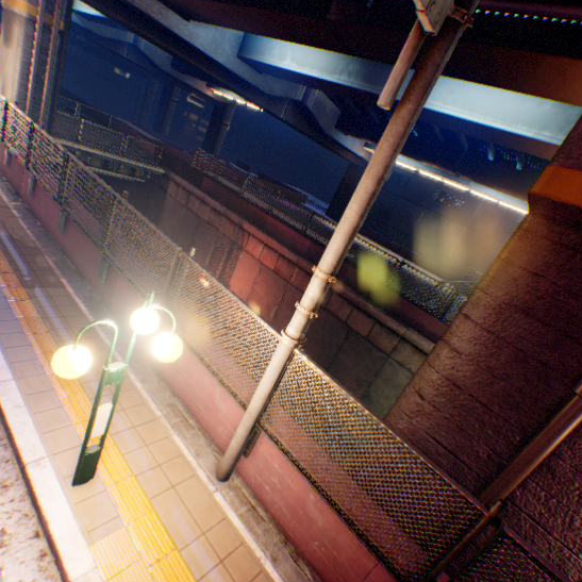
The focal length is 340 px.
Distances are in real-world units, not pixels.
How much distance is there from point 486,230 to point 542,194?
44.5 m

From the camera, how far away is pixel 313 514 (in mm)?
3902

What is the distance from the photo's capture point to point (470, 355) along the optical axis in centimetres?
428

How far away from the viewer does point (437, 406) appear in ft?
14.8

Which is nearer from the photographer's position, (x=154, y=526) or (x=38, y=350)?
(x=154, y=526)

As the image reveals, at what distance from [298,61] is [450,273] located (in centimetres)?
2404

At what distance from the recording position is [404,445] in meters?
3.09

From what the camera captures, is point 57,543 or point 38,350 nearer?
point 57,543

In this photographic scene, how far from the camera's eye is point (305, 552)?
3.97 metres

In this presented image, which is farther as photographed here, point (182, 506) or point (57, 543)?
point (182, 506)

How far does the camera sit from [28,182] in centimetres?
933

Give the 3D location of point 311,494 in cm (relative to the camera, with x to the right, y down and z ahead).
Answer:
(23, 239, 392)

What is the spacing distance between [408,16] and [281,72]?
11.7 m

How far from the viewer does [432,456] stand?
15.0ft

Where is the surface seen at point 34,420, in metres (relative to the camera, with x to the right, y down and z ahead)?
(-3.20, 1.63, 4.09)

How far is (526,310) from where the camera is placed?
395 centimetres

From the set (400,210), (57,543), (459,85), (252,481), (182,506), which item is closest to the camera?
(57,543)

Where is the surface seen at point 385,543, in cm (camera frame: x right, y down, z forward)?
(99, 266, 352)

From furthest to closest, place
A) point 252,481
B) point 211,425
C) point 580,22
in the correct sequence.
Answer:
point 580,22 > point 211,425 > point 252,481

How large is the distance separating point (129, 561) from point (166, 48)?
2213 cm

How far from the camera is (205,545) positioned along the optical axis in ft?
12.1

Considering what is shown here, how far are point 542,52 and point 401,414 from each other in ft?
25.6

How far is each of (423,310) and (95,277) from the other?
11.5m
